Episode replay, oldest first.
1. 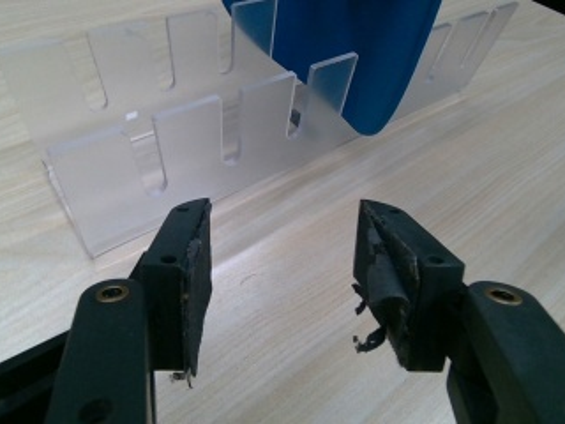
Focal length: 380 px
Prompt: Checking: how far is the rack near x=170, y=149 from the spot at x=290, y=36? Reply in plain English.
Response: Looks like 4.9 in.

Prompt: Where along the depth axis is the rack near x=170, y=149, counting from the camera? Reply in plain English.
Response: The camera is 5.9 in from the rack near x=170, y=149.

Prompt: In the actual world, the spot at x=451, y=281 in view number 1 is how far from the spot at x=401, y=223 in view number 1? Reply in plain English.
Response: The distance is about 0.8 in.

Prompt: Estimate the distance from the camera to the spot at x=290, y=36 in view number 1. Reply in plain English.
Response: Maybe 9.1 in.

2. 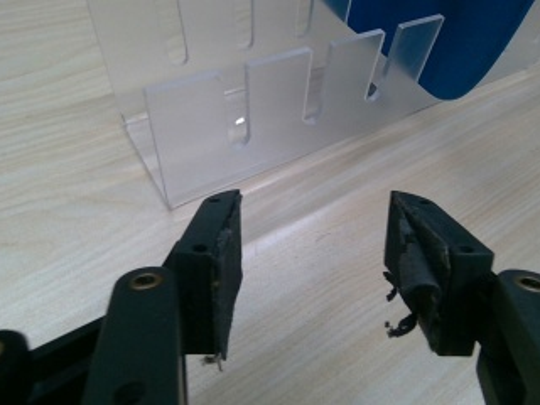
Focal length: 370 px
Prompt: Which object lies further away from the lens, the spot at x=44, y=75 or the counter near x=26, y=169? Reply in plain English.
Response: The spot at x=44, y=75 is further away.

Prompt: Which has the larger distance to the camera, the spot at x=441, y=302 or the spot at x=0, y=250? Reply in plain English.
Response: It would be the spot at x=0, y=250.

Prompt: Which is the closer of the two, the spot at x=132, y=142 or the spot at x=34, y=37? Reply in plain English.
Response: The spot at x=132, y=142 is closest.

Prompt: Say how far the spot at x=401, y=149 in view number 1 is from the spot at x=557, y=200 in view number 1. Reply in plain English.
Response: About 3.9 in.

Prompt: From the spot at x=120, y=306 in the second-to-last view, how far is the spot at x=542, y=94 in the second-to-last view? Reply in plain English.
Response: roughly 15.0 in

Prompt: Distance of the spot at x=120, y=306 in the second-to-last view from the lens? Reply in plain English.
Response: That's 2.6 in.

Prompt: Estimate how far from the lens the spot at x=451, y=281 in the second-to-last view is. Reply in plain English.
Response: Approximately 3.0 in.

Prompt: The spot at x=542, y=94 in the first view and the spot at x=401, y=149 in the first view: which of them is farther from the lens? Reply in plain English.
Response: The spot at x=542, y=94 in the first view is further away.

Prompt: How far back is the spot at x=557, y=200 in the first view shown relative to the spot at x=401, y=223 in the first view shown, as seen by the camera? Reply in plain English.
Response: I'd say 6.2 in.

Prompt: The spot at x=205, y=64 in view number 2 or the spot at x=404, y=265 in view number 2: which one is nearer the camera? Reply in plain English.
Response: The spot at x=404, y=265 in view number 2, by the look of it.

